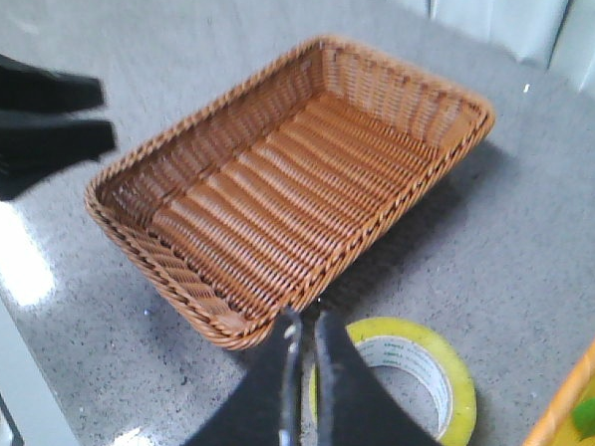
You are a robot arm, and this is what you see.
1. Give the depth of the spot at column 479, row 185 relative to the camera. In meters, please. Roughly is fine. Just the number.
0.49
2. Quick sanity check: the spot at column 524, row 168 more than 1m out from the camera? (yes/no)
no
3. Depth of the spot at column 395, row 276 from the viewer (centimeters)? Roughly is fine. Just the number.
44
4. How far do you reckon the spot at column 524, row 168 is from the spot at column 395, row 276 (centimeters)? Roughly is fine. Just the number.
19
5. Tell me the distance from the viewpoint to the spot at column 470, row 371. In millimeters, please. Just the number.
379
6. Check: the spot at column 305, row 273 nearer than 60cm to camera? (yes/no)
yes
